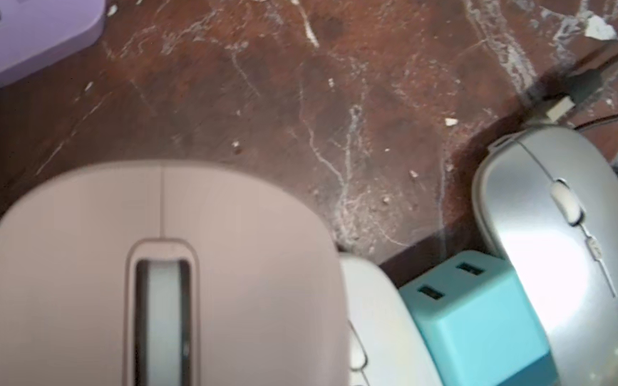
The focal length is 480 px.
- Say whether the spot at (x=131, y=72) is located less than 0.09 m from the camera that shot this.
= Nope
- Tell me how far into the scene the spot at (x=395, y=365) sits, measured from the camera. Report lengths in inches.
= 7.4
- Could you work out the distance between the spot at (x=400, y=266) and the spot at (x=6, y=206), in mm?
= 154
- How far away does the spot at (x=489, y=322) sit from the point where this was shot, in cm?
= 20.4
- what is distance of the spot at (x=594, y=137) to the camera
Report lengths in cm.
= 24.9
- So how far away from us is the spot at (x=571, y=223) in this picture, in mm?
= 218
